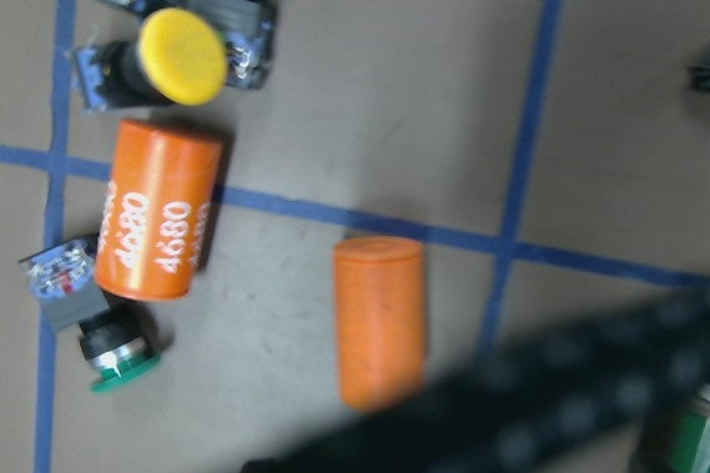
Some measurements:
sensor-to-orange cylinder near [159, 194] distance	26.7 centimeters
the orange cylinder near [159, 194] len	8.3 centimeters
